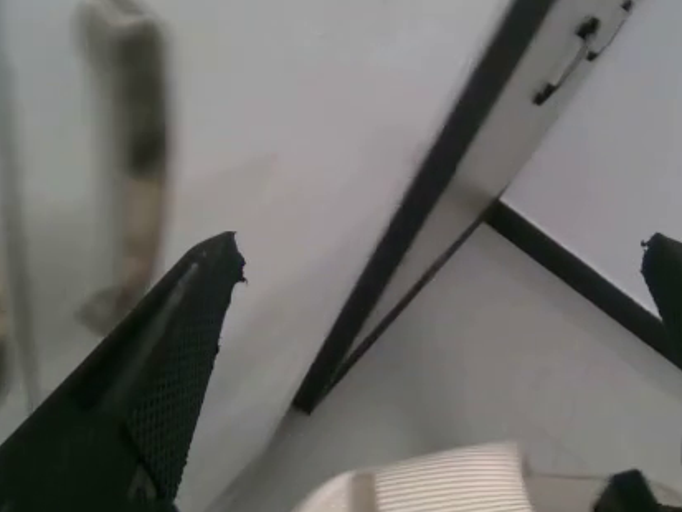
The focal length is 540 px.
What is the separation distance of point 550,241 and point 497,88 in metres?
1.090

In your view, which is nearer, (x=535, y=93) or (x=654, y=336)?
(x=535, y=93)

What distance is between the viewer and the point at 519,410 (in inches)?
45.93

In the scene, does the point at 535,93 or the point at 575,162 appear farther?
the point at 575,162

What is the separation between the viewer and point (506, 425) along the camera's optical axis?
1.123m

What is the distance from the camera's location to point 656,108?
1.232 m

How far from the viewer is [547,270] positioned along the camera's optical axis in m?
1.565

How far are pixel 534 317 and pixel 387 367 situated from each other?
53.6cm

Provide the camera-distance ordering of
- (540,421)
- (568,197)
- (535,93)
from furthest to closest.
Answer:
1. (568,197)
2. (540,421)
3. (535,93)

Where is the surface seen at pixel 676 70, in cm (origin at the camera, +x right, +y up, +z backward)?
(77.2, 43.1, -117.5)

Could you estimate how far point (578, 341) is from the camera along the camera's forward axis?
4.621 ft

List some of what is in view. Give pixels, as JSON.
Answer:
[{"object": "handles", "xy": [121, 182]}, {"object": "white slippers", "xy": [436, 499]}]

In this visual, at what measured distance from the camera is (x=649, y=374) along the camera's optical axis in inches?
56.92

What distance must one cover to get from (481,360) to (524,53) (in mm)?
822

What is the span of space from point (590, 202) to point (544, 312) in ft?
1.085

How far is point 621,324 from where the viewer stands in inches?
60.05

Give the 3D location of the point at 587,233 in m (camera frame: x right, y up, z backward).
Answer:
(0.695, 0.064, -1.468)

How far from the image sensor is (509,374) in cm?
122.3
